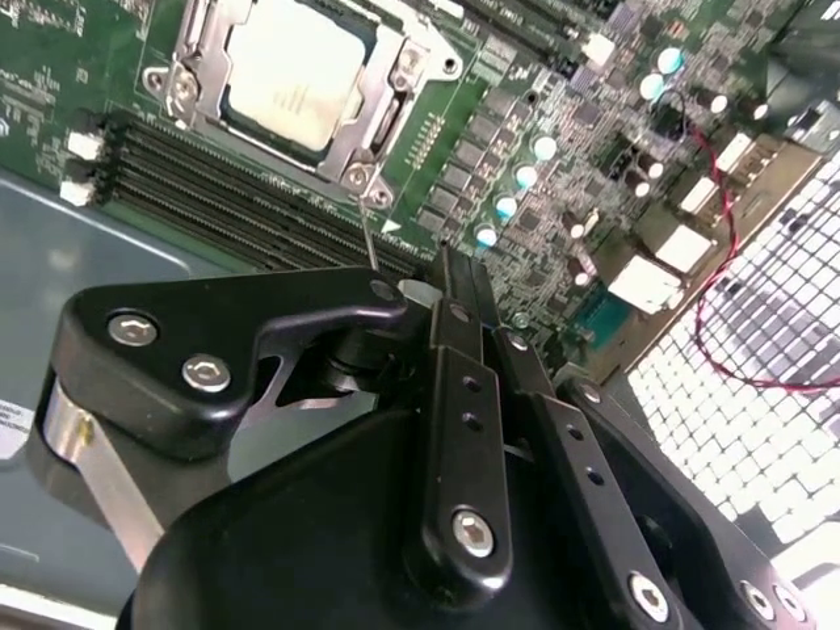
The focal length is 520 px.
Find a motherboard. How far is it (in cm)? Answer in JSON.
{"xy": [512, 130], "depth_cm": 19.6}
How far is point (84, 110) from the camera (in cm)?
18.2
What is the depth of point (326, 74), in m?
0.181
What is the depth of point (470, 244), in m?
0.221
